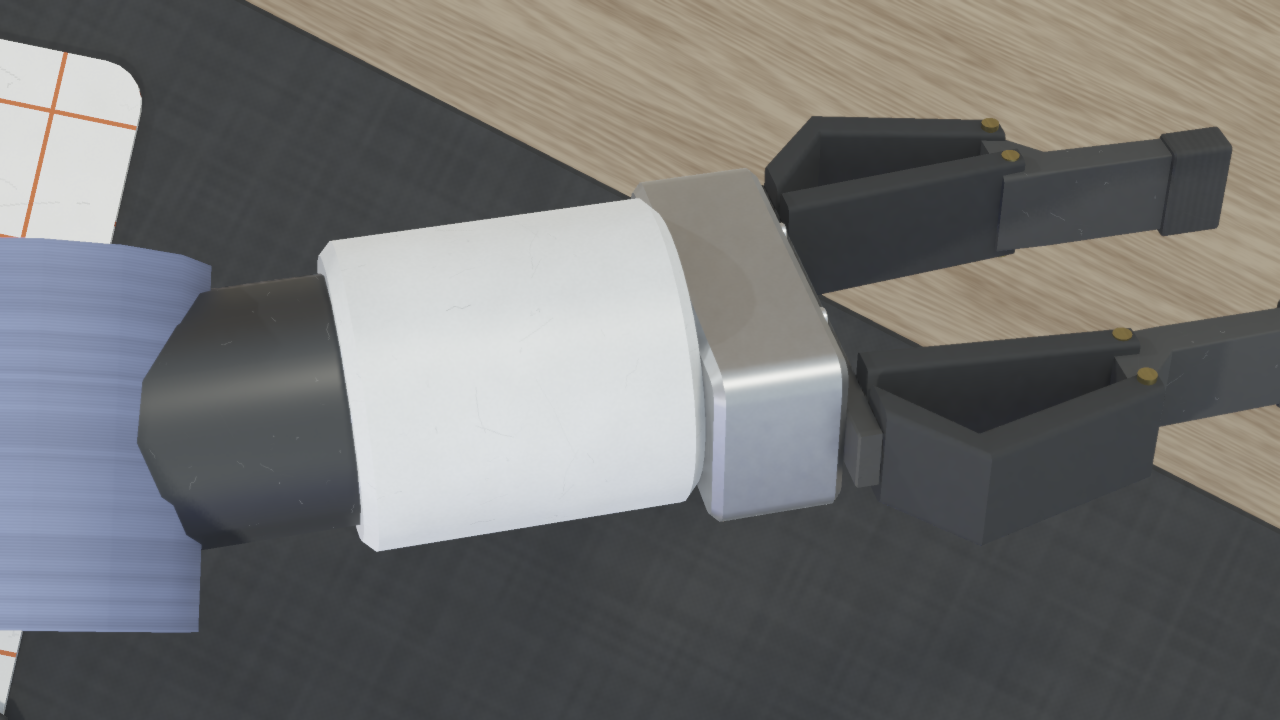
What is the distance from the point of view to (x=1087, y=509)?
2.624ft

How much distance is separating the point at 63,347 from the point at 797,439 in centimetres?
16.3

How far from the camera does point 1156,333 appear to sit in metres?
0.572

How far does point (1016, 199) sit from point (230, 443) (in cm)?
21.3

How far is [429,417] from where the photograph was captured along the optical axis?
1.774ft

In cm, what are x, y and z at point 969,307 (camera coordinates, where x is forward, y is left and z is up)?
(162.5, -21.7, 3.5)

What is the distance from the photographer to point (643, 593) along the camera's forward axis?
0.793m

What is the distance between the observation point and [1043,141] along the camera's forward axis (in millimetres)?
1638

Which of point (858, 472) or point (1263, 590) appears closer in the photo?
point (858, 472)

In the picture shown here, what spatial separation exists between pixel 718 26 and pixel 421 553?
2.961 feet

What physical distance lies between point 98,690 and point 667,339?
314 millimetres

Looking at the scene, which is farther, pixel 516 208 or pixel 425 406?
pixel 516 208

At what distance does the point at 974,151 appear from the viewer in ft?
2.087

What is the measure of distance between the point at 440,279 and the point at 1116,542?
32.8 cm

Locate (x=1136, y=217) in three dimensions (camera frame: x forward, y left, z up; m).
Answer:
(0.639, -0.129, 0.037)

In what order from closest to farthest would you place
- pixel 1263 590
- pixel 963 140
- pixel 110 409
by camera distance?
pixel 110 409 → pixel 963 140 → pixel 1263 590

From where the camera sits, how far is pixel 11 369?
524mm

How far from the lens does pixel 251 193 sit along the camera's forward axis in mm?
802

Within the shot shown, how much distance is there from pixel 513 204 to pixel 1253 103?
962 mm

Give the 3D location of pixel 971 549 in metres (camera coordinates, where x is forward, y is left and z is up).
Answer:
(0.797, -0.107, -0.061)

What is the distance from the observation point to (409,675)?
0.788 meters

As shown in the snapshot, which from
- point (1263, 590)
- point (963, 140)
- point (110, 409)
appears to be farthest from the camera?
point (1263, 590)
